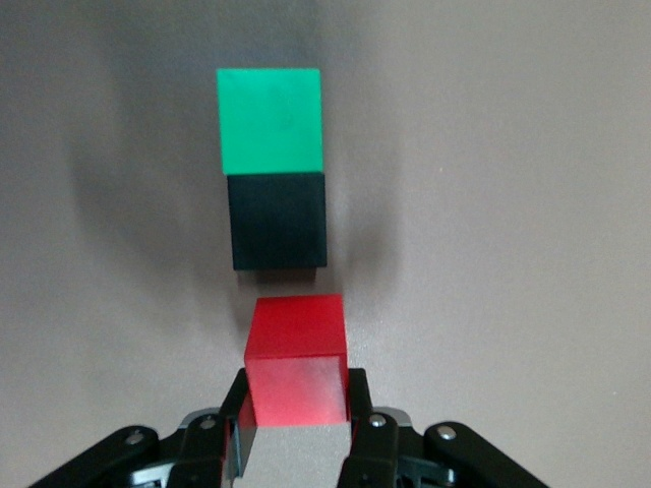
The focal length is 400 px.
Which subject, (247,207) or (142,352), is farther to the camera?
(142,352)

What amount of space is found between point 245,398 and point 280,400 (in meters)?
0.01

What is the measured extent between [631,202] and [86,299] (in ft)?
0.85

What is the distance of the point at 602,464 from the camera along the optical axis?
219 millimetres

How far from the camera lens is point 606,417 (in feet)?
0.70

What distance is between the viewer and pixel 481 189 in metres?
0.18

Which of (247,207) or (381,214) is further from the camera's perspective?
(381,214)

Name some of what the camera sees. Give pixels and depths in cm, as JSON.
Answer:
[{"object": "green cube", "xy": [270, 118], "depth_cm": 12.7}, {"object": "red cube", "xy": [295, 368], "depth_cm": 12.8}, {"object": "black cube", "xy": [278, 219], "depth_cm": 13.4}]

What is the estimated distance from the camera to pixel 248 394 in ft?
0.46

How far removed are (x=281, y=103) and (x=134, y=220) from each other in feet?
0.29

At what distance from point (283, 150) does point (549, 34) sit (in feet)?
0.44

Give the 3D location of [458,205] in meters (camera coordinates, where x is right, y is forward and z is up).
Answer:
(0.060, 0.182, 0.018)

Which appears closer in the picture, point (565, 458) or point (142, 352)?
point (142, 352)

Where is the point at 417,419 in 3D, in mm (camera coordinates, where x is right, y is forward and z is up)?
(46, 203, -90)

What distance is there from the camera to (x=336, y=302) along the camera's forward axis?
151 mm

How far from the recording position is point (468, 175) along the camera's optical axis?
0.590 ft

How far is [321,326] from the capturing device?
13.8 centimetres

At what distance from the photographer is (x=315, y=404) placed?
0.13 m
